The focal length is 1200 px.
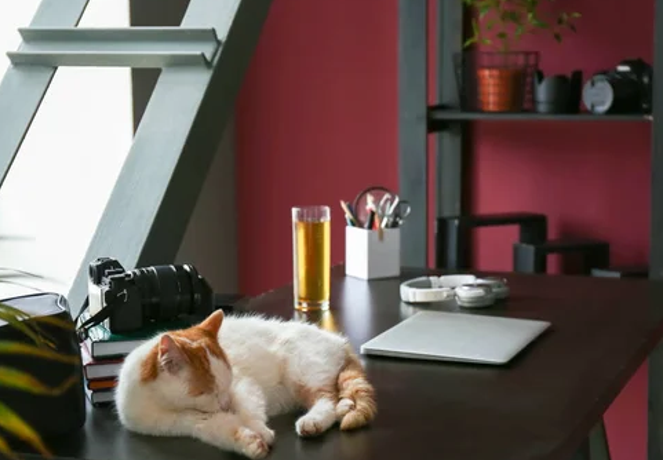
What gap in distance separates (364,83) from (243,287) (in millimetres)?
818

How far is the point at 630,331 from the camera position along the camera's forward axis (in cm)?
202

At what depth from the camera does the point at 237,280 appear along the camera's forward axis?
4131 mm

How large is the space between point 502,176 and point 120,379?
2.55 m

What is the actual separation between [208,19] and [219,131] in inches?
7.6

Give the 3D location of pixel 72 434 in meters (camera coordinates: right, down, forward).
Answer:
(-0.30, 0.24, 1.39)

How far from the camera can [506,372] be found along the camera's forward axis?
1722 millimetres

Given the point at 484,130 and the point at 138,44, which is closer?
the point at 138,44

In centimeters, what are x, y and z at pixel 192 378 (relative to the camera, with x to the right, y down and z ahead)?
(-16, 17, 136)

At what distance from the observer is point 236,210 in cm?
411

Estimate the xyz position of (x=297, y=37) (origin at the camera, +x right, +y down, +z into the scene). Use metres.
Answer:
(-0.11, -0.63, 3.95)

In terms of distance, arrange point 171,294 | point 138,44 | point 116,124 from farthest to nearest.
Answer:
point 116,124
point 138,44
point 171,294

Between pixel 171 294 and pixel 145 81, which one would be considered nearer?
pixel 171 294

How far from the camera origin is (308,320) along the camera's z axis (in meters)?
2.13

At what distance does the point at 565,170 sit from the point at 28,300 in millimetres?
2548

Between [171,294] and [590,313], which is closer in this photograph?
[171,294]

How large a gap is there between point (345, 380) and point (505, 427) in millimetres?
215

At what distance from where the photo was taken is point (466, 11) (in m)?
3.75

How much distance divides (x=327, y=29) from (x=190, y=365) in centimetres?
269

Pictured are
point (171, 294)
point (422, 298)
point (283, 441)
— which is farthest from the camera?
point (422, 298)

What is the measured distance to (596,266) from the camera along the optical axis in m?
3.59

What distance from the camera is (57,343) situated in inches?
53.1

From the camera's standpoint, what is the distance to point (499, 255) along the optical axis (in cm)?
385
